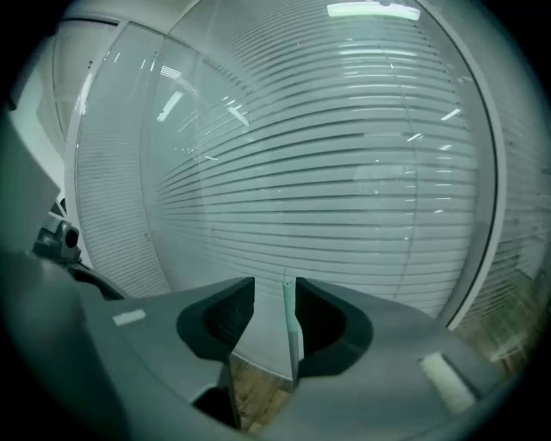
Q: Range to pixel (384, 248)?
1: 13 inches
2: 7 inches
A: 2
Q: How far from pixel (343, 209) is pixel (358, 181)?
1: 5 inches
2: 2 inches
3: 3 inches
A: 2
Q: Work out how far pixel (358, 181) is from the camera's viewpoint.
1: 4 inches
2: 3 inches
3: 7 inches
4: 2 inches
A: 3
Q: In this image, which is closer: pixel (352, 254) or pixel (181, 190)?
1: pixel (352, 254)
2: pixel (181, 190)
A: 1
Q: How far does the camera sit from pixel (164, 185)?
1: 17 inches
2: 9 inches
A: 1
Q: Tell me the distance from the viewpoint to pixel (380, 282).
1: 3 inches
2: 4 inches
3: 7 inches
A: 3
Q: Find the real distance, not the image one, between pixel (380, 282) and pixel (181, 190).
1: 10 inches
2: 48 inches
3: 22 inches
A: 3
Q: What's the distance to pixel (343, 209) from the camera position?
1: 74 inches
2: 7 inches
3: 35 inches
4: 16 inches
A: 2
